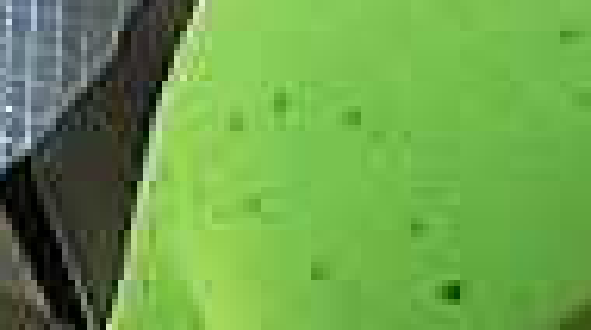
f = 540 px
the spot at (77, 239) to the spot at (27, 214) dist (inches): 2.1
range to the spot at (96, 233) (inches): 17.4
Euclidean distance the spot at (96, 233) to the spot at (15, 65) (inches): 18.3
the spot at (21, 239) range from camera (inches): 17.7
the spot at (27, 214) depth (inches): 18.2
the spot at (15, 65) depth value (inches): 30.4
